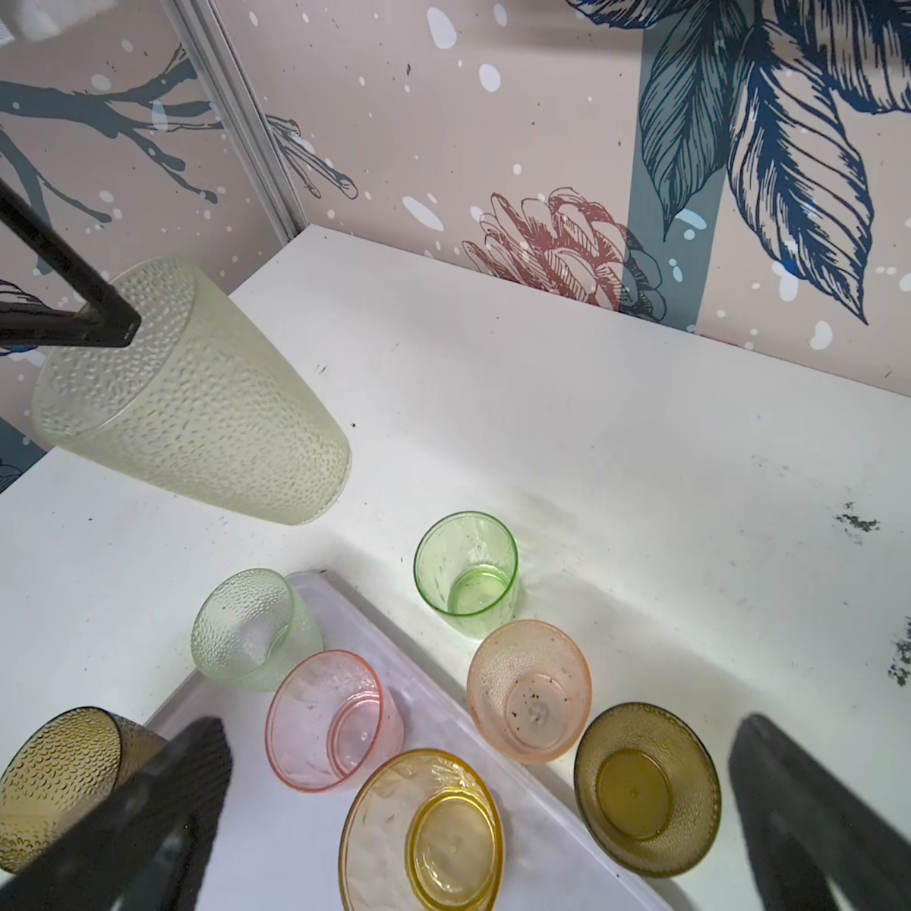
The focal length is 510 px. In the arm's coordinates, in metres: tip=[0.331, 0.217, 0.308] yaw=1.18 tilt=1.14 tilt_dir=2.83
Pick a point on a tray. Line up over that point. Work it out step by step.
Tray: at (272, 858)
Spot straight below the gripper: (553, 838)
Error right in the image ~ -0.187 m
Error up in the image ~ -0.007 m
Image right, in the arm's axes = (cos(yaw), sin(yaw)) = (cos(1.18), sin(1.18)) = (0.381, 0.925)
Image up, in the arm's axes = (-sin(yaw), cos(yaw)) = (-0.925, 0.381)
Move = error right * image right + error up * image up = -0.187 * (0.381, 0.925) + (-0.007) * (-0.925, 0.381) = (-0.065, -0.176) m
Target = tip + move = (0.331, 0.217) + (-0.065, -0.176) = (0.266, 0.041) m
Distance to move = sqrt((-0.065)**2 + (-0.176)**2) = 0.188 m
Lined up already (within 0.02 m)? 0.188 >= 0.02, so no
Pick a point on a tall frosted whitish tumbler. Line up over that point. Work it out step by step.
Tall frosted whitish tumbler: at (191, 409)
Spot straight below the gripper: (553, 838)
Error right in the image ~ -0.104 m
Error up in the image ~ 0.105 m
Image right, in the arm's axes = (cos(yaw), sin(yaw)) = (cos(1.18), sin(1.18)) = (0.381, 0.925)
Image up, in the arm's axes = (-sin(yaw), cos(yaw)) = (-0.925, 0.381)
Move = error right * image right + error up * image up = -0.104 * (0.381, 0.925) + 0.105 * (-0.925, 0.381) = (-0.137, -0.056) m
Target = tip + move = (0.331, 0.217) + (-0.137, -0.056) = (0.194, 0.161) m
Distance to move = sqrt((-0.137)**2 + (-0.056)**2) = 0.148 m
Lined up already (within 0.02 m)? 0.148 >= 0.02, so no
